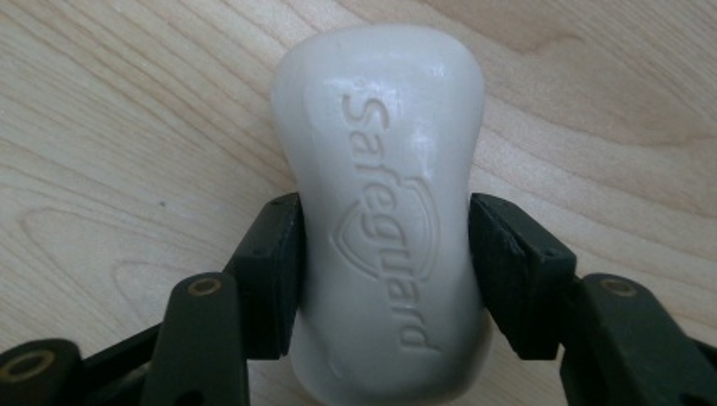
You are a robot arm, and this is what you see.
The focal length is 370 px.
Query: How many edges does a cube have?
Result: Twelve edges
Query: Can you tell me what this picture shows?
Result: A black two-fingered gripper has its jaws on either side of a white bar of Safeguard soap, above a light wood-grain surface.
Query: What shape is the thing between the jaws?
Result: It is a rounded, elongated shape that narrows in the middle.
Query: Tell me the distance between the surface at (518,220) and the soap bar seen at (384,203). (Unit: centimetres)
Result: 2.9 cm.
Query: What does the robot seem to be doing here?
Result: It seems to be grasping the item between its two fingers.
Query: Is the surface at (232,170) or the soap bar seen at (384,203) the nearer one?
Result: The soap bar seen at (384,203).
